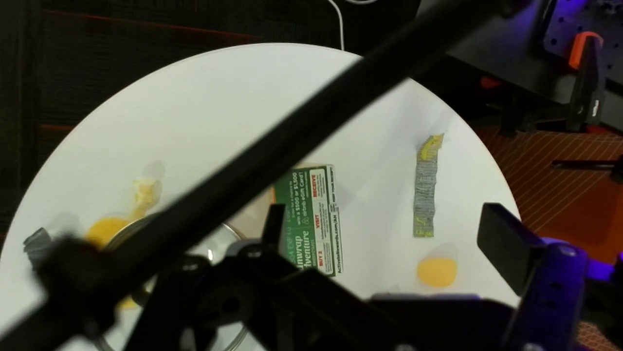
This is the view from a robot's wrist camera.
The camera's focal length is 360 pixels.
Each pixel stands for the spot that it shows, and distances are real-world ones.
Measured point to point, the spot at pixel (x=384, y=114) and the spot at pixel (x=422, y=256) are 7 inches apart.
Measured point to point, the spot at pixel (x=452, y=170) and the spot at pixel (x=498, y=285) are 6 inches apart.
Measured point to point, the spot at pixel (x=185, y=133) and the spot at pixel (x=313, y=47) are 7 inches apart.
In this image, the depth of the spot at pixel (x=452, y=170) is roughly 17 inches.
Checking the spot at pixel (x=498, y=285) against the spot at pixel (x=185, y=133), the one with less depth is the spot at pixel (x=185, y=133).
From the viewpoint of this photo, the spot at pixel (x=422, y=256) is 17 inches away.
